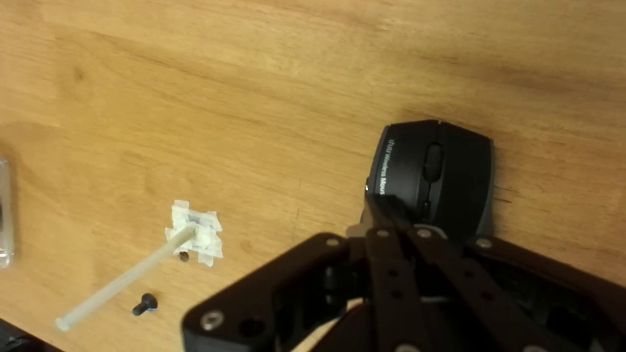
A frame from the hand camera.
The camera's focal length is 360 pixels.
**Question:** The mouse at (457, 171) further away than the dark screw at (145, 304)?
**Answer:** no

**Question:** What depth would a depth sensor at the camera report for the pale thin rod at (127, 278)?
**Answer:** 21.0 centimeters from the camera.

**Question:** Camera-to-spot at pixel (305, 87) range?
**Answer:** It's 21.3 centimeters away.

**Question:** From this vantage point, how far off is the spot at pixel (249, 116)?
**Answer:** Around 22.9 centimeters.

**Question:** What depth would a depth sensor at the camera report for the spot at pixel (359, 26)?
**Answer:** The spot at pixel (359, 26) sits about 19.5 centimeters away.

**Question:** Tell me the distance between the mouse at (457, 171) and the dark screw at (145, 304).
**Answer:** About 26.0 centimeters.

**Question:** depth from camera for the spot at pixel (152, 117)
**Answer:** Somewhere near 25.3 centimeters.

